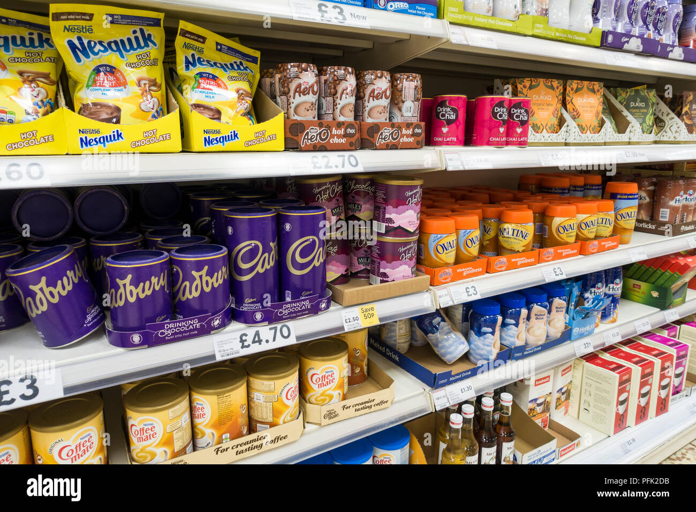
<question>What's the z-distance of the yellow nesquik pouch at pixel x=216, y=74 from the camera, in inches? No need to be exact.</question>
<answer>Around 35 in</answer>
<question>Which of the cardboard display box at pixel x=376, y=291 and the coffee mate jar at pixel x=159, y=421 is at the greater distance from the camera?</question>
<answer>The cardboard display box</answer>
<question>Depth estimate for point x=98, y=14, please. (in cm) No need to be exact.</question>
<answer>Around 79 cm</answer>
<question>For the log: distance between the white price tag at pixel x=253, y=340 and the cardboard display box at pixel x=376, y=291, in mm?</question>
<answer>Around 244 mm</answer>
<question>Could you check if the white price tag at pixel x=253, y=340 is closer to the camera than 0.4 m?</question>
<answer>No</answer>
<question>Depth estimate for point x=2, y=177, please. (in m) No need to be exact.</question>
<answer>Around 0.69 m</answer>
